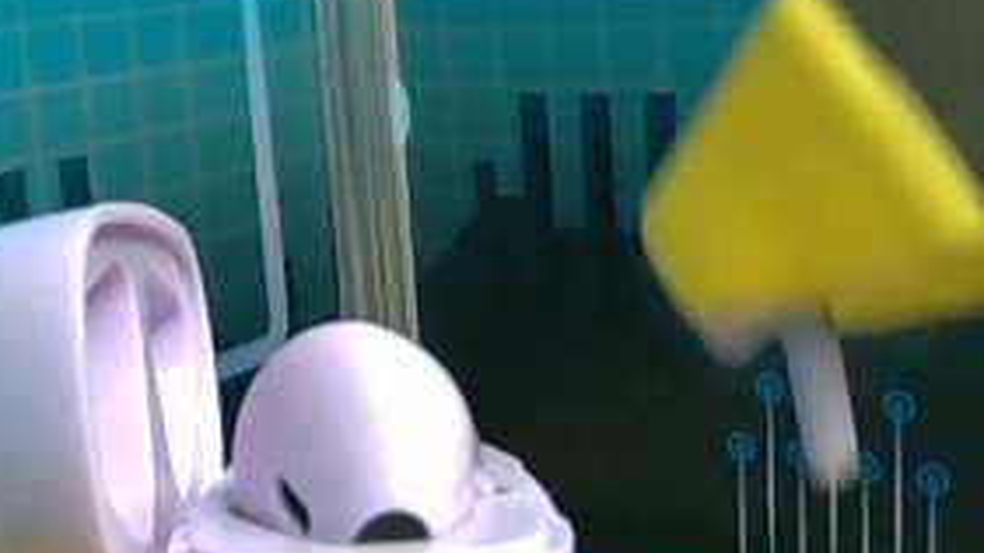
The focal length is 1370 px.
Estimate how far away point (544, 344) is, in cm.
87.8
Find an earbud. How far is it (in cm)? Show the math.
Location: (355, 428)
Opposite edges: (234, 441), (472, 425)
Size in the image = sqrt((472 - 234)^2 + (441 - 425)^2) = 239 px
Real size ≈ 1.3 cm
Distance = focal length * real size / size in the image = 1370 * 1.3 / 239 = 7.5 cm
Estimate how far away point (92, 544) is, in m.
0.081
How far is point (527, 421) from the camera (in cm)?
89.9
